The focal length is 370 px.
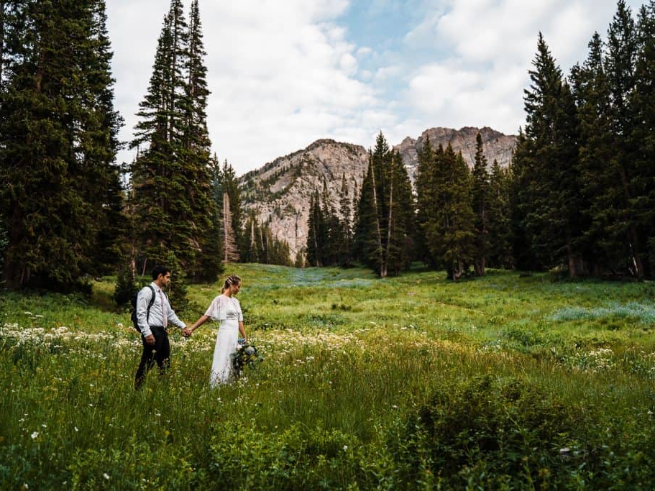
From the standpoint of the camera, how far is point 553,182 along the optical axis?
105 feet

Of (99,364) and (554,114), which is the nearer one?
(99,364)

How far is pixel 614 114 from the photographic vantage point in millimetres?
28850

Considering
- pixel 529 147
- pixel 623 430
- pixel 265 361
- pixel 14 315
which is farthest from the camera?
pixel 529 147

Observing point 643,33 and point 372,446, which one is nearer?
point 372,446

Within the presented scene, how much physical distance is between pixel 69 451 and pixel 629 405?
6.52m

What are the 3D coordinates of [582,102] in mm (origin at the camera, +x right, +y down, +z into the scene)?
(21663, -12160, 31324)

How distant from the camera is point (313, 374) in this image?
673cm

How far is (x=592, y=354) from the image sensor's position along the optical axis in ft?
30.2

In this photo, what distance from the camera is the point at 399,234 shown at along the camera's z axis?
5032cm

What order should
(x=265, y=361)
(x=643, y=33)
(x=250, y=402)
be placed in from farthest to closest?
1. (x=643, y=33)
2. (x=265, y=361)
3. (x=250, y=402)

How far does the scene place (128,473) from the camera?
2962mm

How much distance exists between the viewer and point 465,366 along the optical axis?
24.5 ft

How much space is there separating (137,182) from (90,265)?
5203mm

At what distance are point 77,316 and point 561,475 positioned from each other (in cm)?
1689

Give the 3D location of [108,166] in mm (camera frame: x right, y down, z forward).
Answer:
(-13356, -4838, 23220)

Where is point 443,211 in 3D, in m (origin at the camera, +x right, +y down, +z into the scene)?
(12.46, -3.60, 39.66)

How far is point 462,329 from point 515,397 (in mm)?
11389

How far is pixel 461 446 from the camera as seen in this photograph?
3.63 meters

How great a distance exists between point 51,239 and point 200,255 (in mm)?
19261

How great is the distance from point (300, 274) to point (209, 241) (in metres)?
23.4

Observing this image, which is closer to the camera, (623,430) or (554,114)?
(623,430)

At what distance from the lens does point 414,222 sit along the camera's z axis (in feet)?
203
